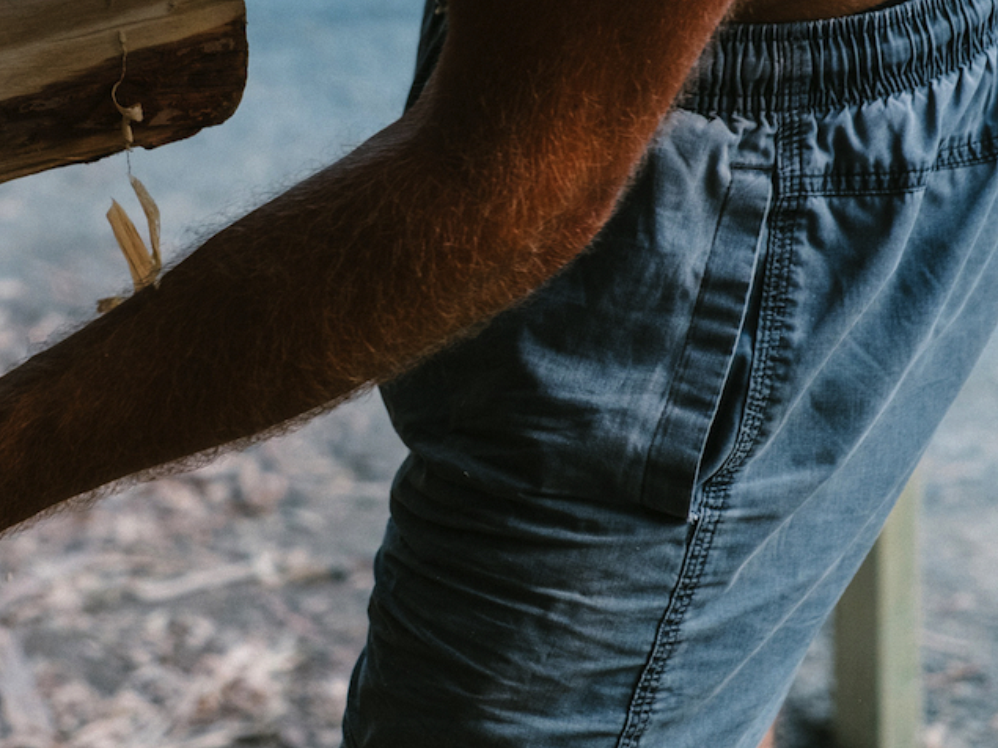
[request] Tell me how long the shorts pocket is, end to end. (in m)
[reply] 0.19 metres.
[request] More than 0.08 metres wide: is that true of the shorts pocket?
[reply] No.
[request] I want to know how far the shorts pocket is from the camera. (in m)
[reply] 1.23 metres.
